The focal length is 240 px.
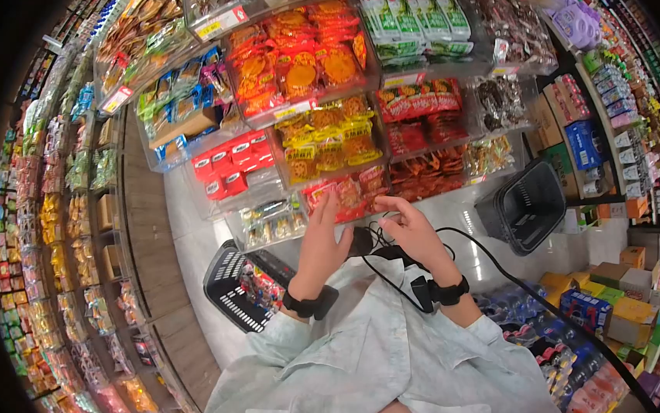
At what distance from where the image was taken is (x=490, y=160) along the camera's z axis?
0.763 metres

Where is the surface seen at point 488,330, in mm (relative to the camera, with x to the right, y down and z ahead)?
(277, 218, 308)

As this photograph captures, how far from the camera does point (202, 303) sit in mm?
1493

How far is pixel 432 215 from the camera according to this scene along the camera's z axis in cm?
141.0

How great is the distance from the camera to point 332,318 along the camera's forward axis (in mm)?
441

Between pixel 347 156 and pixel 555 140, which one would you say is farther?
pixel 555 140

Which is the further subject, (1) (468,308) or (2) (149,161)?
(2) (149,161)

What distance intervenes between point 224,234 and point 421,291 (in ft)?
5.270

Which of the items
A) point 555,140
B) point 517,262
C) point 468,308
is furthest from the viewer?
point 517,262

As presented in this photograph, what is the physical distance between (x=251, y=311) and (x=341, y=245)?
104.3cm

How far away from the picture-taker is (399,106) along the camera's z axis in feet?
2.050

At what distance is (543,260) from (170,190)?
3001mm

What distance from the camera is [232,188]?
74.4cm

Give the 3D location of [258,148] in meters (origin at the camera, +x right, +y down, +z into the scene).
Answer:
(-0.214, -0.175, 0.679)

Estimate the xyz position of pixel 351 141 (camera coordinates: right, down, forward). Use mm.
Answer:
(61, -193, 684)

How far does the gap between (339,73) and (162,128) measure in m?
0.447

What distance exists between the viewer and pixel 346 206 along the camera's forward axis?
79.1 centimetres

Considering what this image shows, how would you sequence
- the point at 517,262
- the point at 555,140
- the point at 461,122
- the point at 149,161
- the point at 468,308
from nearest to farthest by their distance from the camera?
the point at 468,308
the point at 149,161
the point at 461,122
the point at 555,140
the point at 517,262

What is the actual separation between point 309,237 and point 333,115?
1.258ft

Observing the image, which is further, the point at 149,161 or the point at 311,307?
the point at 149,161

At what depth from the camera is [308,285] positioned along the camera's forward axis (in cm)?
38.8

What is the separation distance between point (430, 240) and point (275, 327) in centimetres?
30.5

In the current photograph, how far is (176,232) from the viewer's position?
5.020 ft
